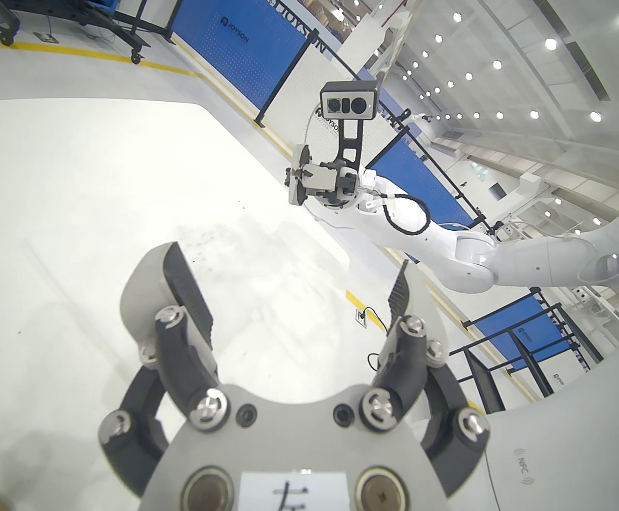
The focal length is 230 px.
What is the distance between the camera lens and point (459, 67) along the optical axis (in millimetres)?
4932

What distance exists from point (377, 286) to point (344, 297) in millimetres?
2379

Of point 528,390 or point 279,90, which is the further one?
point 528,390

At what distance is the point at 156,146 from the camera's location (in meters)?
0.382

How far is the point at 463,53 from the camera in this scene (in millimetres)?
4638

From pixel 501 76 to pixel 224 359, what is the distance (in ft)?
23.166

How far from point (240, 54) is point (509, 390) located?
6427mm

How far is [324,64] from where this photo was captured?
2.465 m

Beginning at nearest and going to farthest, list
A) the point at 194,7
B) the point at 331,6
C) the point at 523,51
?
the point at 194,7 < the point at 523,51 < the point at 331,6

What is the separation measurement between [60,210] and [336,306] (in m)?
0.445

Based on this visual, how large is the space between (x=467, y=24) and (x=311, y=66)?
442.5 centimetres

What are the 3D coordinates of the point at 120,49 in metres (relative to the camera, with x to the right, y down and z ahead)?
(-1.537, -1.752, 1.777)

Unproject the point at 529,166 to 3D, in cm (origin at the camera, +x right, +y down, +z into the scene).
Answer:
(514.6, -200.6, 483.8)

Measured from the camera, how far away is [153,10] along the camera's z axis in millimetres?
2246

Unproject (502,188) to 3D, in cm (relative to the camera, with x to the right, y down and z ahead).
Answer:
(477.1, -158.3, 522.5)

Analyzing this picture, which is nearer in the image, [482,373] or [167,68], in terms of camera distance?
[482,373]

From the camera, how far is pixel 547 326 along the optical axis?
10.251ft

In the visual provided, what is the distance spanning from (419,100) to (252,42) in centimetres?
532.6

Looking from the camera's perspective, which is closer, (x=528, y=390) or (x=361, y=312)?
(x=361, y=312)

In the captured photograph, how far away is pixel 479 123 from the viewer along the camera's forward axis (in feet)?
18.501

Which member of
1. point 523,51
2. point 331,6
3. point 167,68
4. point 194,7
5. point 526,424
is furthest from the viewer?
point 331,6

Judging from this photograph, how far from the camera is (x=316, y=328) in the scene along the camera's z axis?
403mm

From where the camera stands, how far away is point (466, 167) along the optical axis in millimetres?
5566
